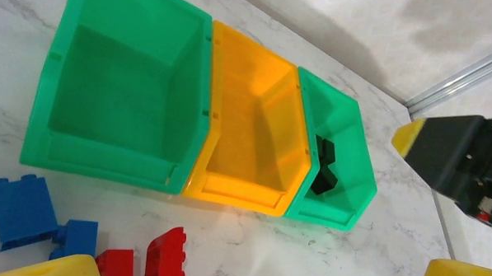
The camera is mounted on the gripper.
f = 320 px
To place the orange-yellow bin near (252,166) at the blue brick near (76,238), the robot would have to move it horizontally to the left in the image.
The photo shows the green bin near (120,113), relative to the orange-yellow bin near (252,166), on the left.
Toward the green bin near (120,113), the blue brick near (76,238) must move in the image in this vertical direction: up.
